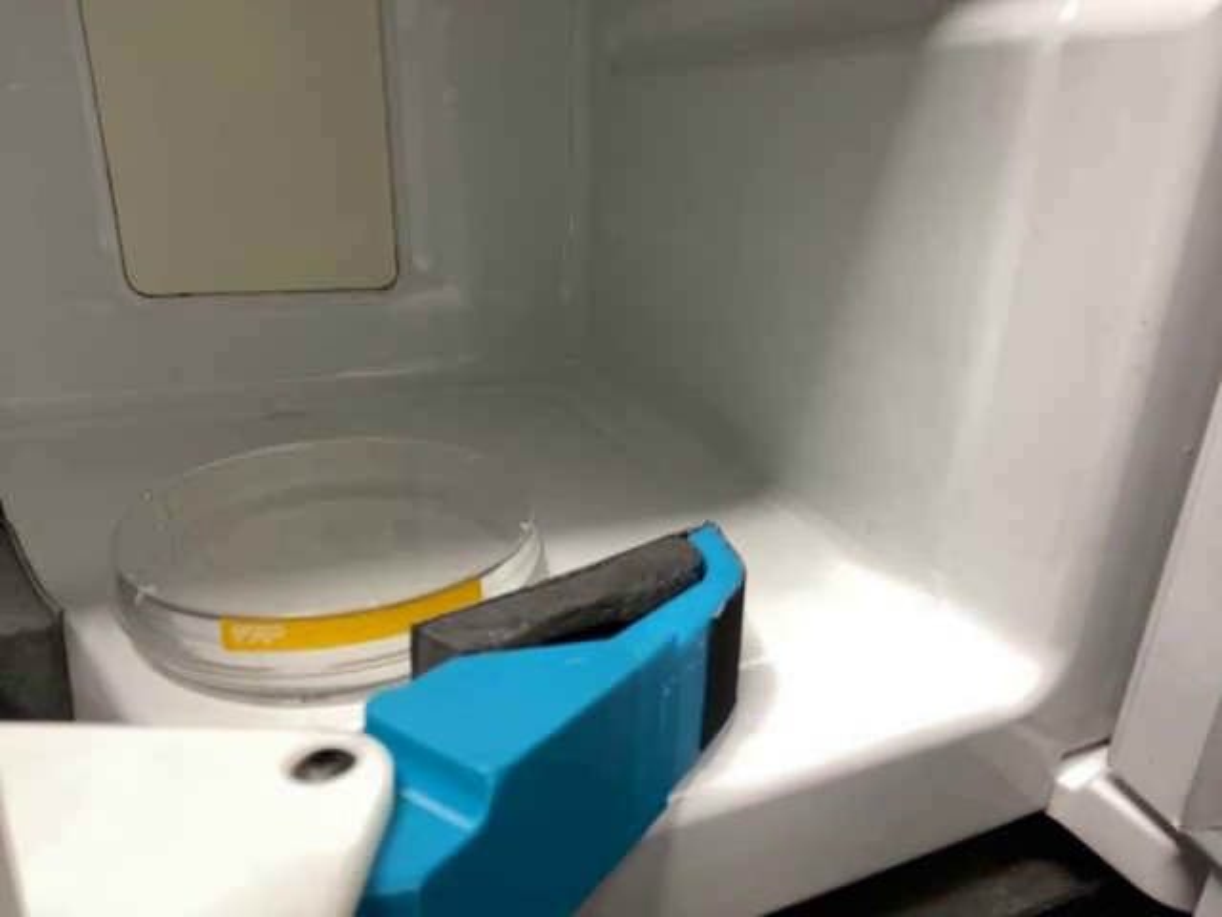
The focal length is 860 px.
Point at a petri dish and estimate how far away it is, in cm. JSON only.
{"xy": [327, 554], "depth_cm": 21.2}
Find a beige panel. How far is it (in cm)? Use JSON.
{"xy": [239, 144], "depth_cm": 32.5}
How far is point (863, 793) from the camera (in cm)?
16.5
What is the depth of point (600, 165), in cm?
35.2
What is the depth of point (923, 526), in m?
0.208
